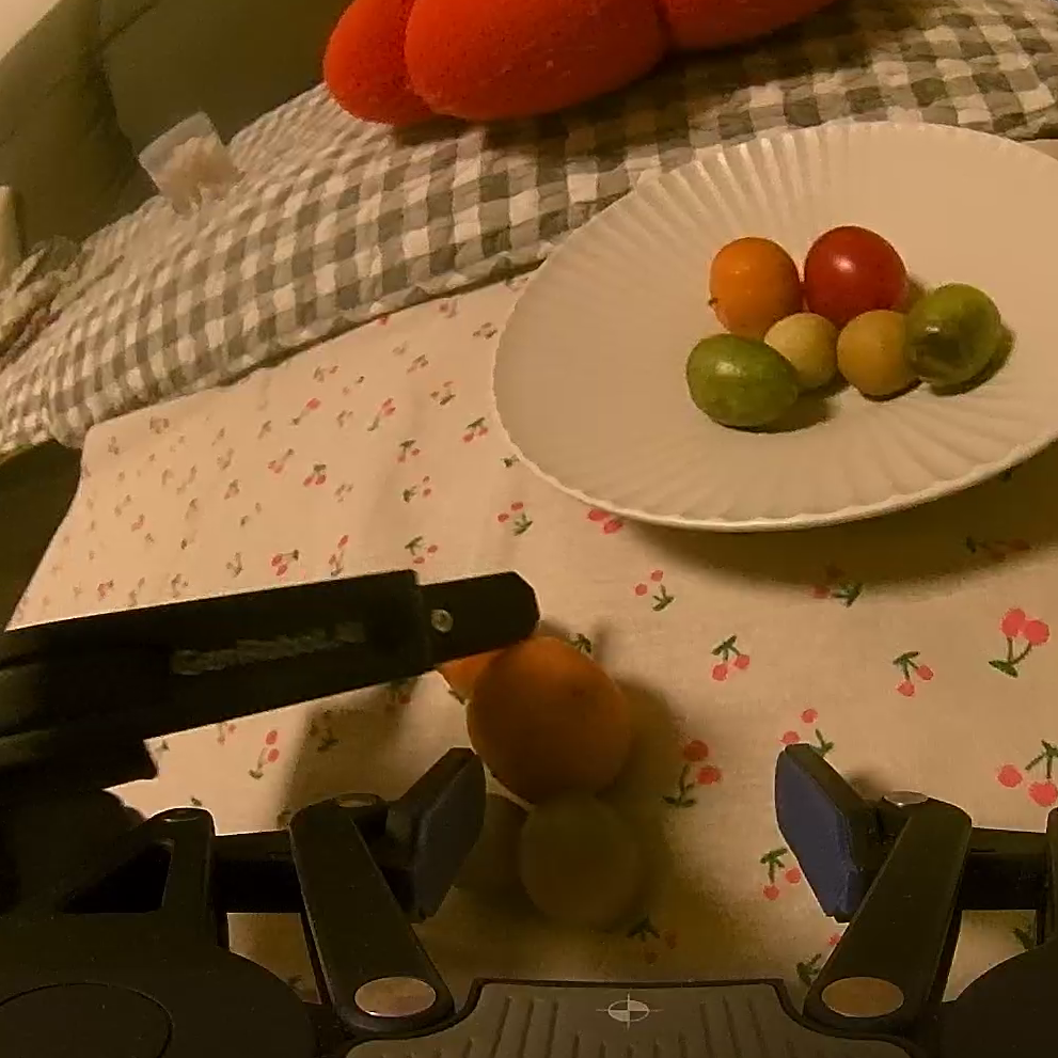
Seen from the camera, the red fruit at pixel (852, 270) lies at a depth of 23.4 centimeters.
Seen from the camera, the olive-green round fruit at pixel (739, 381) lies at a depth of 22.5 centimeters.
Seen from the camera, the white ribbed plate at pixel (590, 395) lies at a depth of 25.5 centimeters.
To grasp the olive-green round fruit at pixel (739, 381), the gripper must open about 3.3 centimeters.
